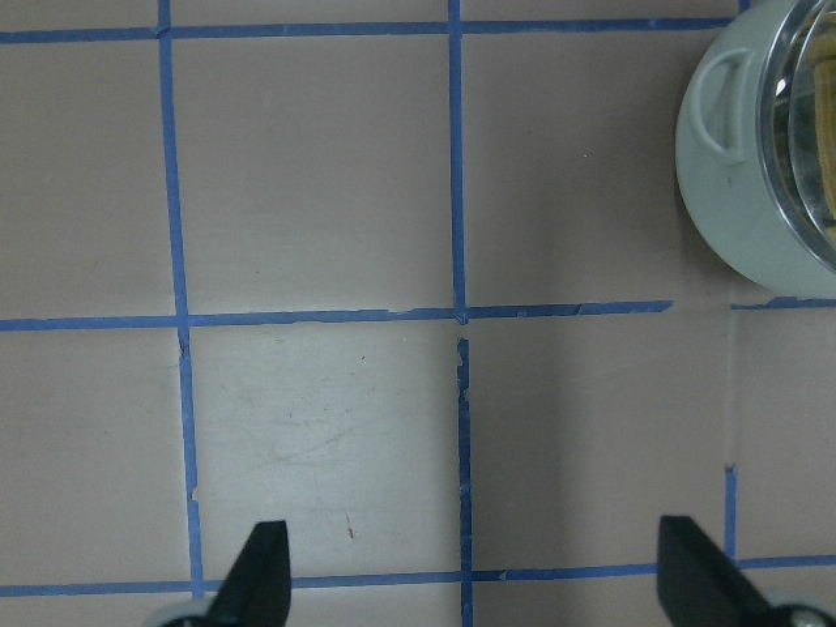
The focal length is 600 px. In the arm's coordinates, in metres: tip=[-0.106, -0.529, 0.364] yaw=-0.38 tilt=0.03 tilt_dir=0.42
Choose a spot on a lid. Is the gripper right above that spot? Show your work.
Lid: pixel (811, 133)
Going straight down, the gripper lands at: (426, 347)
Error right in the image ≈ 0.239 m
Error up in the image ≈ 0.150 m
Image right, in the arm's axes = (cos(yaw), sin(yaw)) = (cos(-0.38), sin(-0.38)) = (0.929, -0.371)
Image up, in the arm's axes = (-sin(yaw), cos(yaw)) = (0.371, 0.929)
Move = error right * image right + error up * image up = 0.239 * (0.929, -0.371) + 0.150 * (0.371, 0.929) = (0.278, 0.051) m
Goal = tip + move = (-0.106, -0.529) + (0.278, 0.051) = (0.172, -0.478) m
Length of the move = sqrt(0.278^2 + 0.051^2) = 0.283 m
Lined up (within 0.02 m)? 0.283 >= 0.02, so no
